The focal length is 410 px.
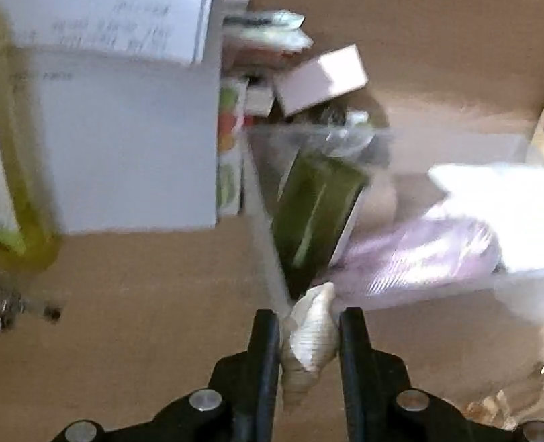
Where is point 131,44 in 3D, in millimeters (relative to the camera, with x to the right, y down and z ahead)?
(-70, -86, 182)

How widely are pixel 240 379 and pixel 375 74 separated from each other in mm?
368

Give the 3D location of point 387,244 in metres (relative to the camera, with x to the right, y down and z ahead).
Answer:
(0.058, 0.012, 0.200)

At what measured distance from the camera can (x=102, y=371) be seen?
208mm

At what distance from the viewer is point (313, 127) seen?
0.961ft

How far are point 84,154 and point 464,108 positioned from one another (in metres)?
0.395

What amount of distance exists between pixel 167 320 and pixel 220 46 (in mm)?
166

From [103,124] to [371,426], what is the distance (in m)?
0.242

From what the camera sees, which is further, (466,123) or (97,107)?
(466,123)

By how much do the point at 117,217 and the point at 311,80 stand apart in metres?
0.182

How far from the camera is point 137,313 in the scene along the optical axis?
0.799ft

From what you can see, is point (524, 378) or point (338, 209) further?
point (524, 378)

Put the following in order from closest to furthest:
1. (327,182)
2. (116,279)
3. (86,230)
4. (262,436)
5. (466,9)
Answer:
(262,436), (327,182), (116,279), (86,230), (466,9)

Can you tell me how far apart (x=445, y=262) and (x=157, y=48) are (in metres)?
0.171

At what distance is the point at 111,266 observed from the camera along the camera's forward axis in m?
0.271

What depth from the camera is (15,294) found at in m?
0.230

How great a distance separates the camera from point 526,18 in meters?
0.358

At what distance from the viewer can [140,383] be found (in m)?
0.207

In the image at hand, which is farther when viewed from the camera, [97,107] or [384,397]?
[97,107]

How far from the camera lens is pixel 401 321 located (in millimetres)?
192

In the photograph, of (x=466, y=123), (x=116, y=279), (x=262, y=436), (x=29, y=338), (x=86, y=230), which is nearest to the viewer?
(x=262, y=436)

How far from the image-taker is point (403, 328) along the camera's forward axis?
19.9 cm

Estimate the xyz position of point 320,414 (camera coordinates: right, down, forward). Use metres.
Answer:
(0.024, 0.103, 0.202)
